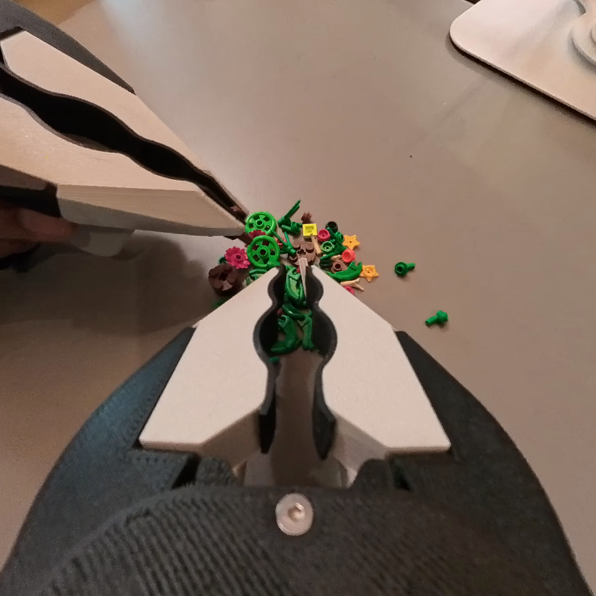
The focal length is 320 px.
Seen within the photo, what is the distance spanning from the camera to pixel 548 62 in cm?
23.1

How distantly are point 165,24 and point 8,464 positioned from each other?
0.33 meters

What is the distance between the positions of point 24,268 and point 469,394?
0.23m

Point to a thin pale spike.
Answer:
[303,266]

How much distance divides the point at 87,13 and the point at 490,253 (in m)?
0.38

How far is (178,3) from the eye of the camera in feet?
0.91

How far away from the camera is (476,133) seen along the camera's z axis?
0.21 m

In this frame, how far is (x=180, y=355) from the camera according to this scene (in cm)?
8.5

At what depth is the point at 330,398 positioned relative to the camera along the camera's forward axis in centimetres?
7.4

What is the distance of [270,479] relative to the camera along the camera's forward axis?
142mm

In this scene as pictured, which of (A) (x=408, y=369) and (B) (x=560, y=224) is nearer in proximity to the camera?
(A) (x=408, y=369)

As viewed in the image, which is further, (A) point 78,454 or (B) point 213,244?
(B) point 213,244

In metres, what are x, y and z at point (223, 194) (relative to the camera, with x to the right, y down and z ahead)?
(-0.031, -0.043, 0.132)

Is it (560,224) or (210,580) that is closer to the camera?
(210,580)

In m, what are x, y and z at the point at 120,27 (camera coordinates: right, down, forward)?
(-0.150, -0.228, 0.266)

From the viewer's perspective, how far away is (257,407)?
71mm

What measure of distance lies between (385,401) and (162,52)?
0.31m

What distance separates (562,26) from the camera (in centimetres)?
24.5
